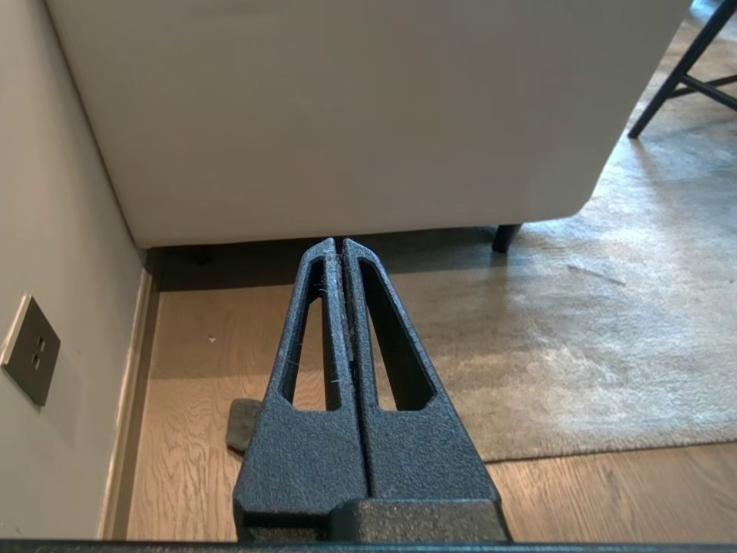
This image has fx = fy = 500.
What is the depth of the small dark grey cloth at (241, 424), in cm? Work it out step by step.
Real size: about 8.2 cm
Endpoints: (236, 451), (247, 399)
Size in pixels = sqrt((247 - 236)^2 + (451 - 399)^2) = 53 px
Depth = focal length * real size / size in pixels = 500 * 8.2 / 53 = 77.4 cm
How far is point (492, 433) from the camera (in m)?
0.822
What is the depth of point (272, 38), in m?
0.650
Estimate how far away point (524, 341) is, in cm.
93.8
